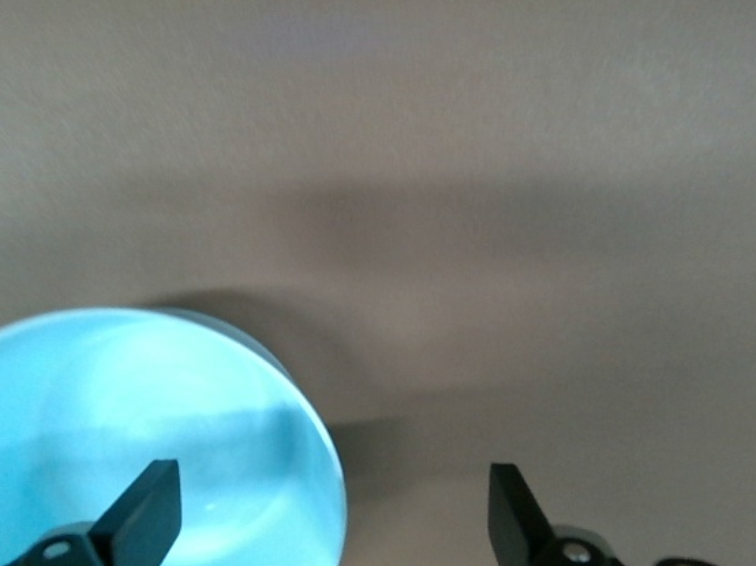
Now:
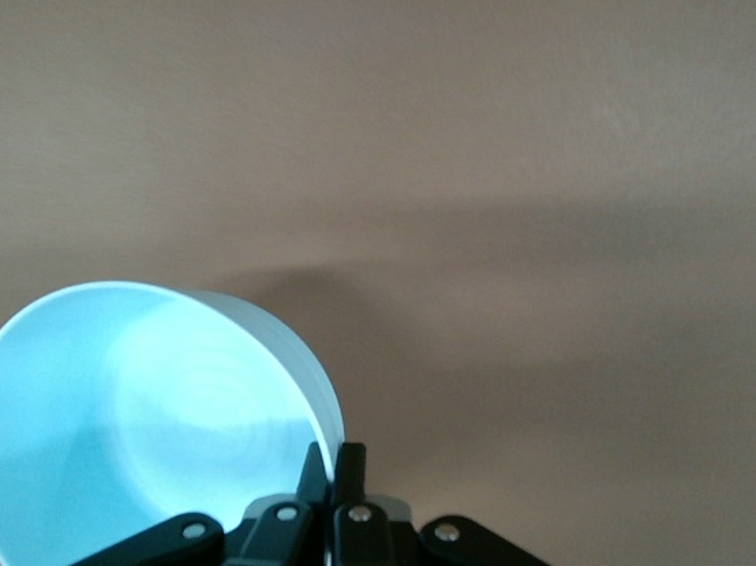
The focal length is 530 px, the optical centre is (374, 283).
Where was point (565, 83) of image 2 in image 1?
[592, 43]
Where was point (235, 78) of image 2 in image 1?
[159, 26]
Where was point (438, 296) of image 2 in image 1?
[431, 315]
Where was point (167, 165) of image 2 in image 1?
[68, 144]
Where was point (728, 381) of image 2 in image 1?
out of view
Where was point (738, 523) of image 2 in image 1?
out of view
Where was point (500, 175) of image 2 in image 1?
[509, 160]
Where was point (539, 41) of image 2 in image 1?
out of view
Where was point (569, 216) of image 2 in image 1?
[594, 212]
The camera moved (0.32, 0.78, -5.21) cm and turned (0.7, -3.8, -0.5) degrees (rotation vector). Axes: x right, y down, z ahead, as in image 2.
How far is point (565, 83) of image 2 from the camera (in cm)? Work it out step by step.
In image 1: (592, 43)
Lens distortion: small
Without the rotation = (592, 43) rotated by (-0.7, 3.8, 0.5) degrees = (635, 46)
Disparity in x = 635 - 565 = 70 px
Pixels from centre = 635 - 374 = 261 px
Depth = (focal length · move right - pixels from centre · move ahead) / disparity = (530 · 0.32 - 261 · (-5.21)) / 70 = (169.6 - (-1359.81)) / 70 = 1529.41 / 70 = 21.8 cm
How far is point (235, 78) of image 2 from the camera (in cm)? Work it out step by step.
In image 1: (159, 26)
Lens distortion: small
Without the rotation = (159, 26) rotated by (-0.7, 3.8, 0.5) degrees = (202, 38)
Disparity in y = 38 - 78 = -40 px
Pixels from centre = 38 - 283 = -245 px
Depth = (focal length · move down - pixels from centre · move ahead) / disparity = (530 · 0.78 - (-245) · (-5.21)) / (-40) = (413.4 - 1276.45) / (-40) = -863.05 / (-40) = 21.6 cm
